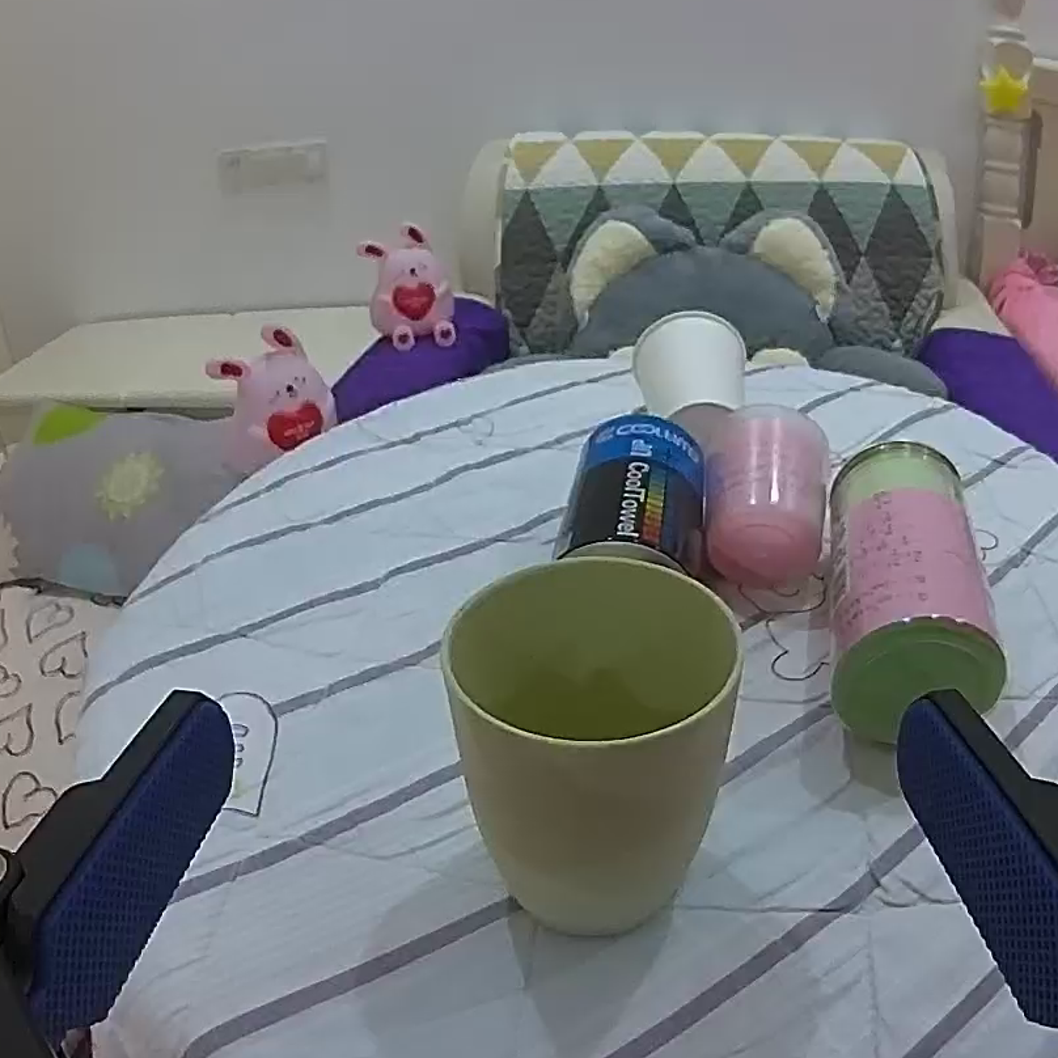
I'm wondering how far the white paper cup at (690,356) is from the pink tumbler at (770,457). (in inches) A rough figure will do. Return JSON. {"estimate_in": 5}
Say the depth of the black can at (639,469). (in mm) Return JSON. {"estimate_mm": 349}
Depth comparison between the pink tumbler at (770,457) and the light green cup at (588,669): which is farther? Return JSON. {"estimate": "pink tumbler"}
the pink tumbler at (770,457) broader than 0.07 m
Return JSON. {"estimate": false}
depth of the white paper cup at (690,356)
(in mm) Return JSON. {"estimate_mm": 458}
